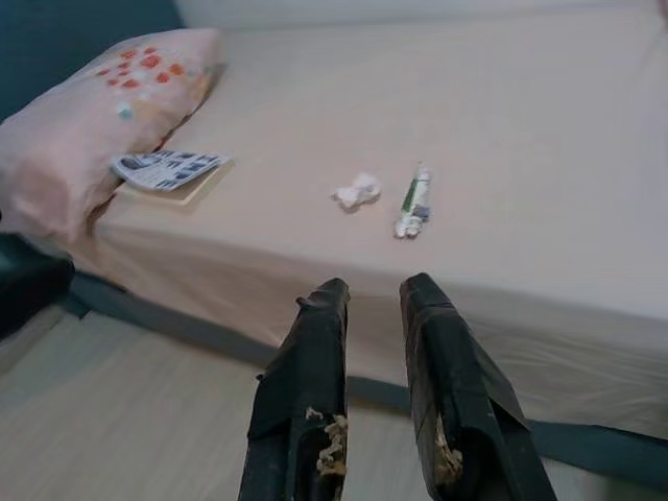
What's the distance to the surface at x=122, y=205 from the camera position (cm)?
78.2 cm.
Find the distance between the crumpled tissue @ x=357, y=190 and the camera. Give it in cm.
64.9 cm.
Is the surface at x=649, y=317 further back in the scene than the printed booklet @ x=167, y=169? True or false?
False.
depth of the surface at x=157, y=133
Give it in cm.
88.4 cm.
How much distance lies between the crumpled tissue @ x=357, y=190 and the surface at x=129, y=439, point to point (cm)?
75.6 cm.
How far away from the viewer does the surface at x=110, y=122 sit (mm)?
823 mm.
